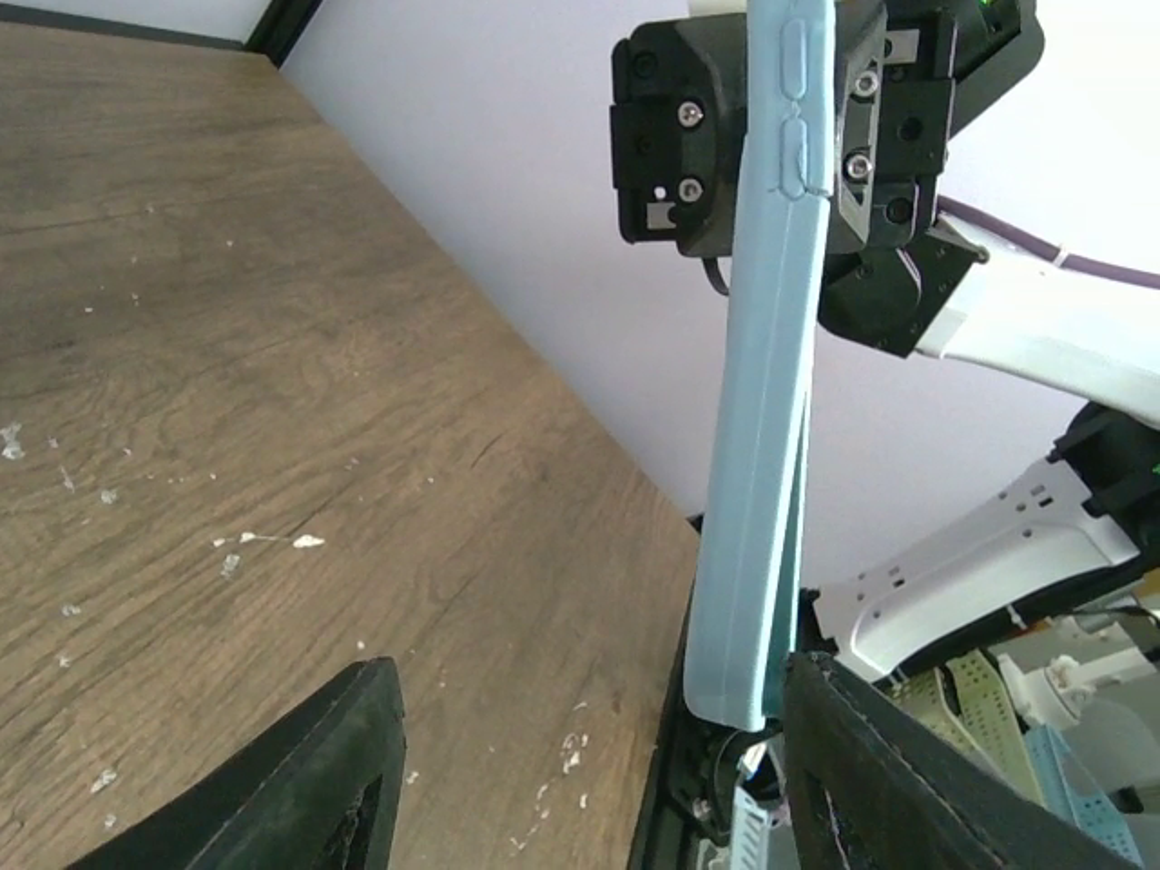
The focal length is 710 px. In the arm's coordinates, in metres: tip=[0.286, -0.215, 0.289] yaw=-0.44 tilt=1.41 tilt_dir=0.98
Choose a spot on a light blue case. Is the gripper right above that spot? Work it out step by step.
Light blue case: pixel (744, 617)
Where the gripper would land: below the image
Offset right in the image ≈ 0.015 m
Offset up in the image ≈ 0.012 m
Image right, in the arm's axes = (cos(yaw), sin(yaw)) = (cos(-0.44), sin(-0.44)) = (0.905, -0.426)
Image up, in the arm's axes = (-sin(yaw), cos(yaw)) = (0.426, 0.905)
Move = offset right × image right + offset up × image up = 0.015 × (0.905, -0.426) + 0.012 × (0.426, 0.905) = (0.019, 0.004) m
Target = tip + move = (0.286, -0.215) + (0.019, 0.004) = (0.305, -0.211) m
Length of the move = √(0.019² + 0.004²) = 0.019 m
Lined up (within 0.02 m)? 0.019 < 0.02, so yes
